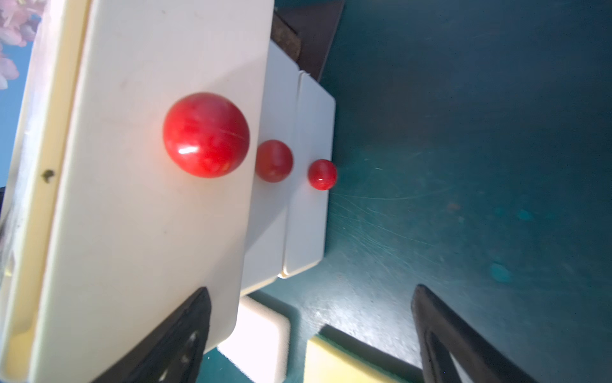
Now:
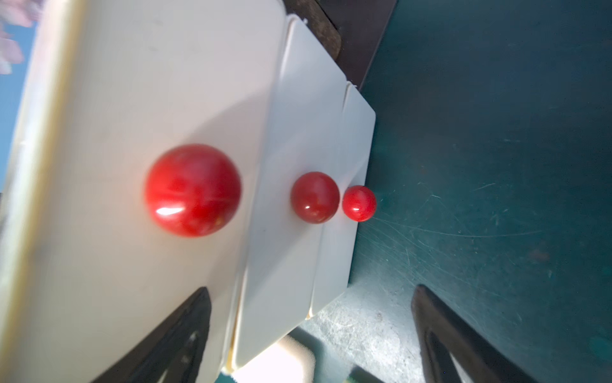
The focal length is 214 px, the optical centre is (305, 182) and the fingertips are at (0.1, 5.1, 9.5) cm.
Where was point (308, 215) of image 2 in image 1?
[268, 175]
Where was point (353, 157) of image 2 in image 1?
[316, 137]
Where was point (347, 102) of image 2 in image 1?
[302, 88]
